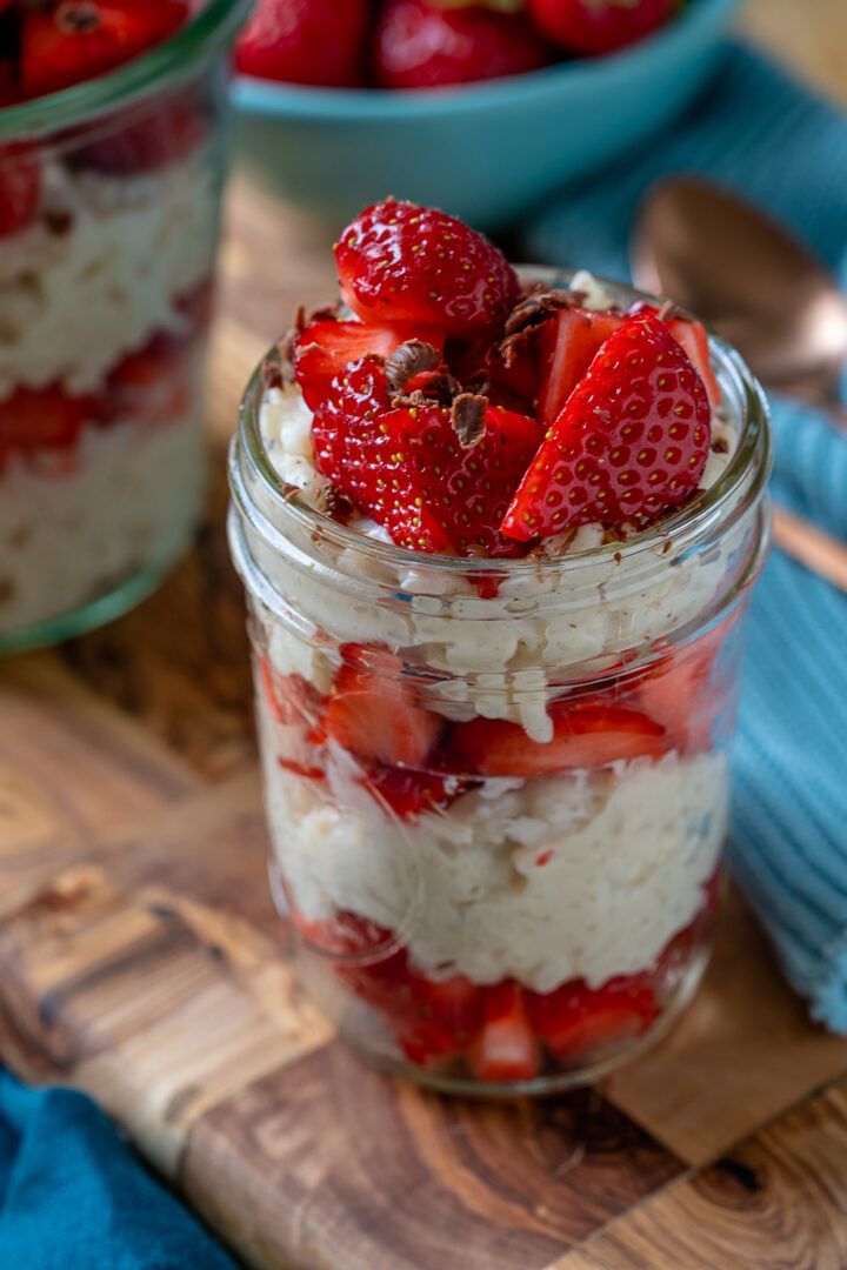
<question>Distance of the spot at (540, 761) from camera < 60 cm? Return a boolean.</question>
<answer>True</answer>
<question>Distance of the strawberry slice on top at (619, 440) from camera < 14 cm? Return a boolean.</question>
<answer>False</answer>
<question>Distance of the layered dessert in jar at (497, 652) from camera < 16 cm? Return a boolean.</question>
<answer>False</answer>
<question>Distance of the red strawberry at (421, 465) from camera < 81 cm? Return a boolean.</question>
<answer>True</answer>
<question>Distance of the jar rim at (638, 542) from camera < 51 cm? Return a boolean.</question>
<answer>True</answer>
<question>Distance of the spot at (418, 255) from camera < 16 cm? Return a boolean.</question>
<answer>False</answer>
